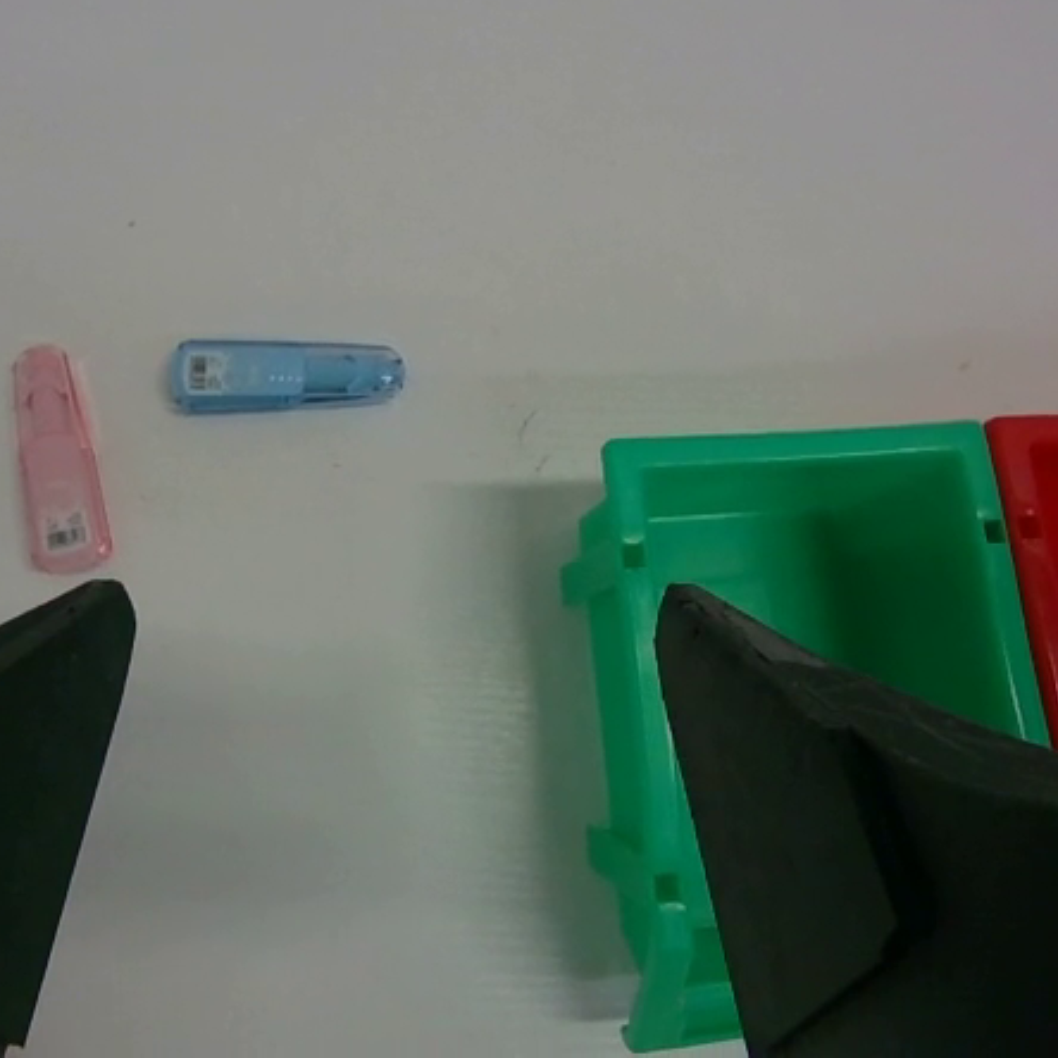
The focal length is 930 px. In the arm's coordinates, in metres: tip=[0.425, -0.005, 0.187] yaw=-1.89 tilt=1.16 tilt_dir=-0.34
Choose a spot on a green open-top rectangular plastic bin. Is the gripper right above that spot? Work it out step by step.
Green open-top rectangular plastic bin: pixel (856, 539)
Where the gripper would land: (380, 688)
Offset right in the picture: about 0.175 m
Offset up in the picture: about 0.055 m
Picture right, in the arm's axes = (cos(yaw), sin(yaw)) = (cos(-1.89), sin(-1.89)) = (-0.314, -0.949)
Picture up, in the arm's axes = (-sin(yaw), cos(yaw)) = (0.949, -0.314)
Move = offset right * picture right + offset up * picture up = 0.175 * (-0.314, -0.949) + 0.055 * (0.949, -0.314) = (-0.003, -0.183) m
Goal = tip + move = (0.425, -0.005) + (-0.003, -0.183) = (0.422, -0.188) m
Length of the move = sqrt((-0.003)^2 + (-0.183)^2) = 0.183 m
Lined up (within 0.02 m)? 0.183 >= 0.02, so no
